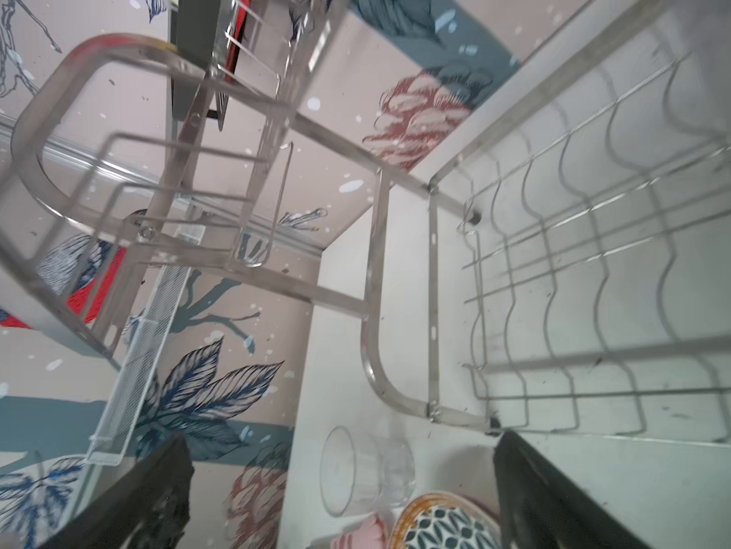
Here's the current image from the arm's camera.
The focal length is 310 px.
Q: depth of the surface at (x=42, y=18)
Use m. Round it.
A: 0.44 m or so.
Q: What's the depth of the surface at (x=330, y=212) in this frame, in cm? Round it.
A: The depth is 80 cm.
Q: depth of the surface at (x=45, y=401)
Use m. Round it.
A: Roughly 0.53 m from the viewpoint.
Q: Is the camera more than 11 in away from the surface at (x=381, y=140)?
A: yes
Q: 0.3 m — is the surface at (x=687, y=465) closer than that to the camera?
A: yes
